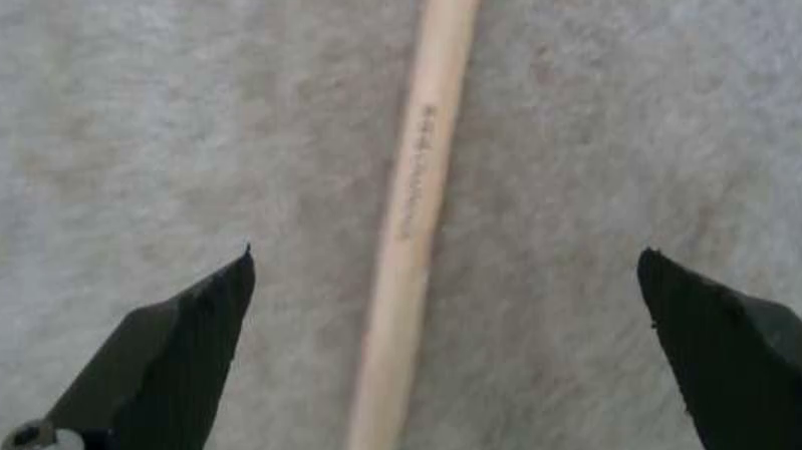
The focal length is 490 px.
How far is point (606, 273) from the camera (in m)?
0.159
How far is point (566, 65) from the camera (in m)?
0.166
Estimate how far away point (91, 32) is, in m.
0.197
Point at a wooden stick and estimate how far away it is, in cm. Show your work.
Pixel: (409, 245)
Edge pixels: (379, 245), (432, 255)
Size in the image = √((432 - 379)² + (255 - 245)²) = 54 px
Actual size ≈ 1.8 cm
Distance = focal length · actual size / size in the image = 490 · 1.8 / 54 = 16.3 cm
